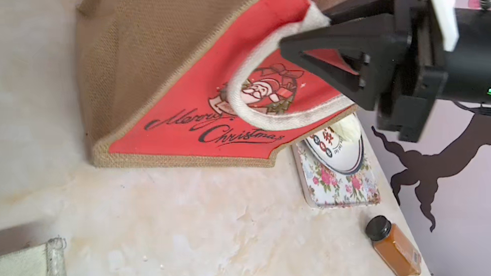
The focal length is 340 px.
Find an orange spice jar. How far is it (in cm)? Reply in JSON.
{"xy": [391, 245], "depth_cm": 56.4}
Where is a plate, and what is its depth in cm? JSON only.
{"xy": [338, 153], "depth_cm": 62.2}
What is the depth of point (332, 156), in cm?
60.7
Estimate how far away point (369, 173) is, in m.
0.679
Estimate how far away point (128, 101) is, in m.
0.281
